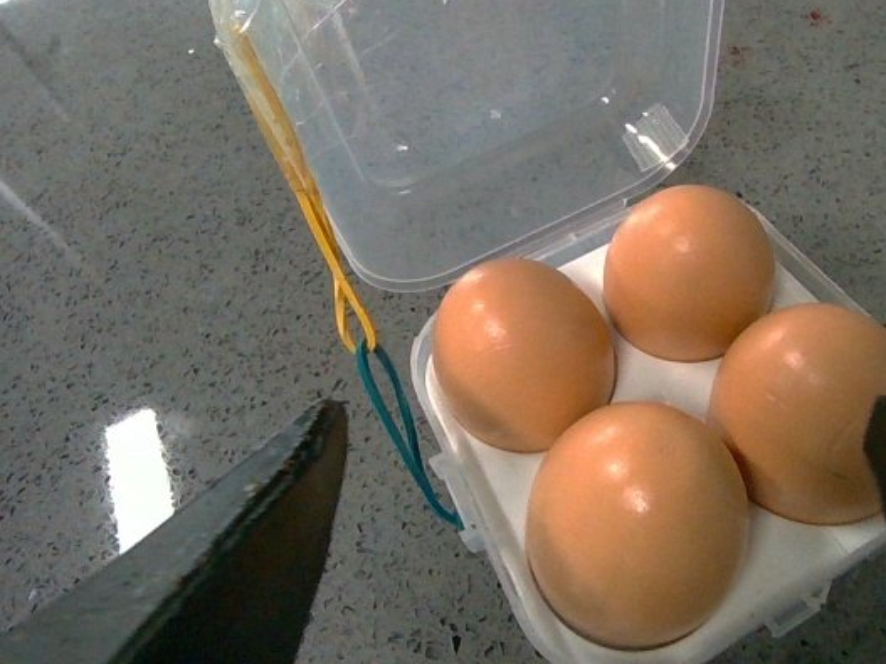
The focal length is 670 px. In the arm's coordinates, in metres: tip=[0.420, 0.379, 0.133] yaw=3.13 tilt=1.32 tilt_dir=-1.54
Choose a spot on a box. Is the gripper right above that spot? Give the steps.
Box: pixel (764, 595)
Spot straight below the gripper: (600, 470)
Error right in the picture ≈ 0.026 m
Error up in the picture ≈ -0.011 m
Picture right, in the arm's axes = (cos(yaw), sin(yaw)) = (cos(3.13), sin(3.13)) = (-1.000, 0.012)
Picture up, in the arm's axes = (-sin(yaw), cos(yaw)) = (-0.012, -1.000)
Move = error right · picture right + error up · picture up = 0.026 · (-1.000, 0.012) + (-0.011) · (-0.012, -1.000) = (-0.026, 0.011) m
Target = tip + move = (0.420, 0.379) + (-0.026, 0.011) = (0.394, 0.390) m
Distance to move = √((-0.026)² + 0.011²) = 0.028 m
Lined up (within 0.02 m)? 0.028 ≥ 0.02, so no
